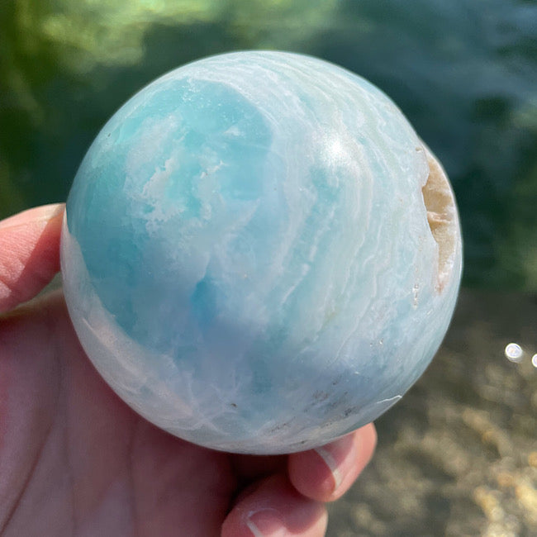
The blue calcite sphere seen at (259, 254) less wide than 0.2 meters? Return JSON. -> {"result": true}
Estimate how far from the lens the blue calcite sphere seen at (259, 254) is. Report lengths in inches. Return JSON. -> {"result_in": 6.3}
